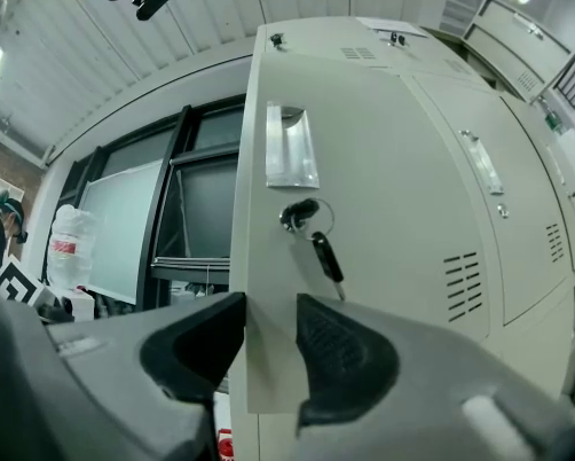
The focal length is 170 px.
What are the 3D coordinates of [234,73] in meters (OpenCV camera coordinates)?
(-0.441, -1.352, 1.097)

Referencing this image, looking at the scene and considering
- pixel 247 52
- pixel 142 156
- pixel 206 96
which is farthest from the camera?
pixel 142 156

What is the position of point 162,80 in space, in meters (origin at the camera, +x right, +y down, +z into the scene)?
(-1.234, -1.464, 1.070)

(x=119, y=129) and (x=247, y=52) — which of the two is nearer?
(x=247, y=52)

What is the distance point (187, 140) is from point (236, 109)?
1.913 ft

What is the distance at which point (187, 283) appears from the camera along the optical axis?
1.119 meters

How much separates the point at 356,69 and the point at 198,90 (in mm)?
1711

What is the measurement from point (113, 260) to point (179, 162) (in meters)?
1.068

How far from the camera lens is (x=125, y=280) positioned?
1.048 meters

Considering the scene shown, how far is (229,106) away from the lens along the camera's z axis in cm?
139.0

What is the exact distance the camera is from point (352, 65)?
219 mm

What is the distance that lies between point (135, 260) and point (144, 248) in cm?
28.1

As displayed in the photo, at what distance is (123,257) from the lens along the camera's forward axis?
1.093 m

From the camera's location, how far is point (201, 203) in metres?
1.206

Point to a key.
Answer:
[324, 251]

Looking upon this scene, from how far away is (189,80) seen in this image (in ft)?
3.508

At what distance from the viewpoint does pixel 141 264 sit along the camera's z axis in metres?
0.922

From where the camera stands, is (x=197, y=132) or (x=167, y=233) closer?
(x=167, y=233)
